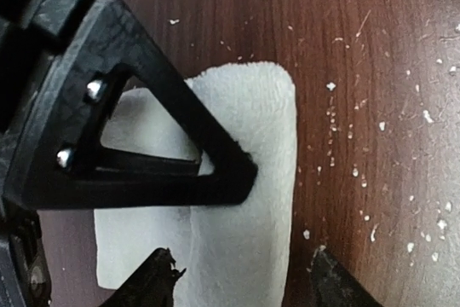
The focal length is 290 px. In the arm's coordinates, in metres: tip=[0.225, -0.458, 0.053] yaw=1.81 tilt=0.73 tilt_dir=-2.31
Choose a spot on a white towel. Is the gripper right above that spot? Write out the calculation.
White towel: at (232, 248)
Spot straight below the gripper: (272, 243)
Offset right in the image ≈ -0.018 m
Offset up in the image ≈ -0.004 m
Image right, in the arm's axes = (cos(yaw), sin(yaw)) = (cos(1.81), sin(1.81)) = (-0.237, 0.972)
Image up, in the arm's axes = (-sin(yaw), cos(yaw)) = (-0.972, -0.237)
Move = offset right · image right + offset up · image up = -0.018 · (-0.237, 0.972) + (-0.004) · (-0.972, -0.237) = (0.008, -0.017) m
Target = tip + move = (0.225, -0.458) + (0.008, -0.017) = (0.233, -0.475) m
Length of the move = √(0.008² + (-0.017)²) = 0.019 m
Lined up (within 0.02 m)? 0.019 < 0.02, so yes
